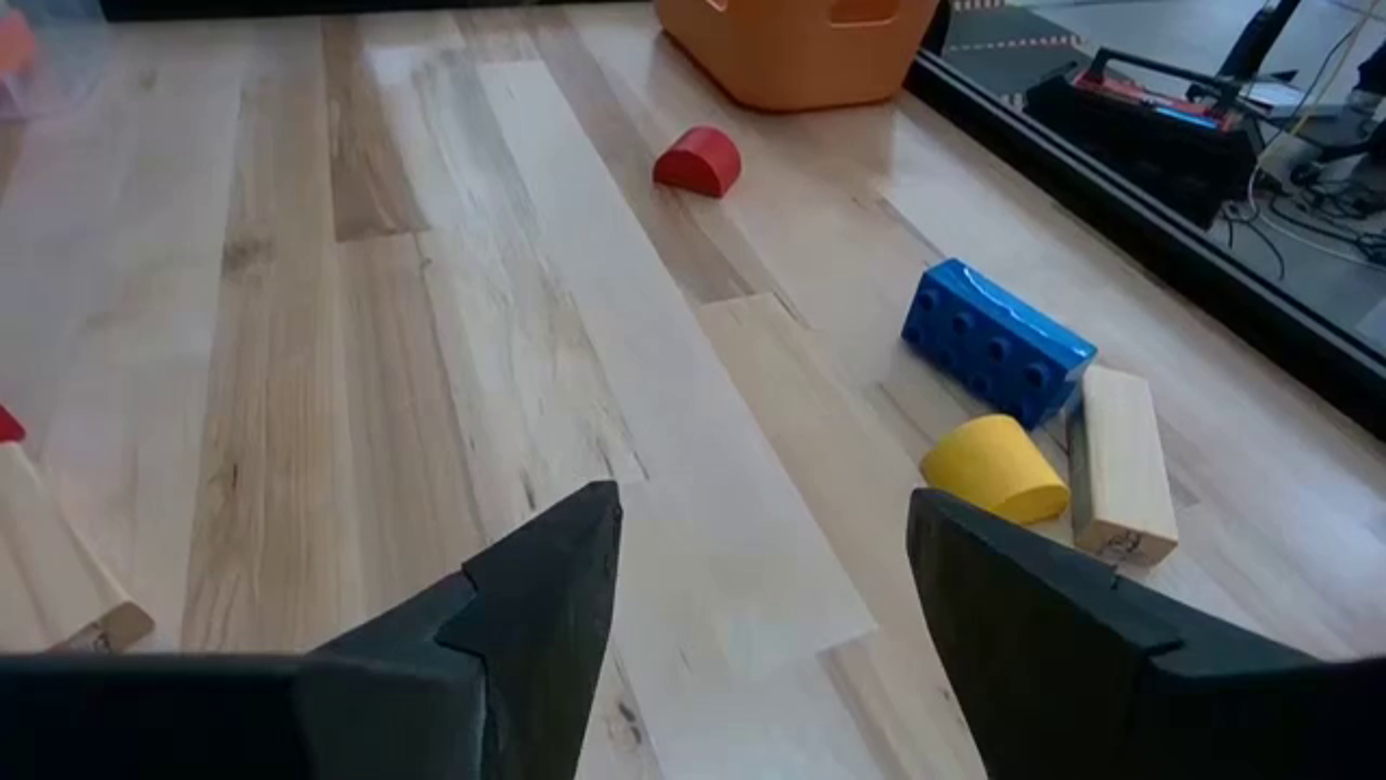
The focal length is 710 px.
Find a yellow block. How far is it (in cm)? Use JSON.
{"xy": [988, 466], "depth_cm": 21.9}
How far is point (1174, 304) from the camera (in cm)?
32.0
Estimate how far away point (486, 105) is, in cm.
40.6
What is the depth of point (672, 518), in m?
0.217
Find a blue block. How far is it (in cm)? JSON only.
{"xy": [1018, 358], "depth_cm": 24.7}
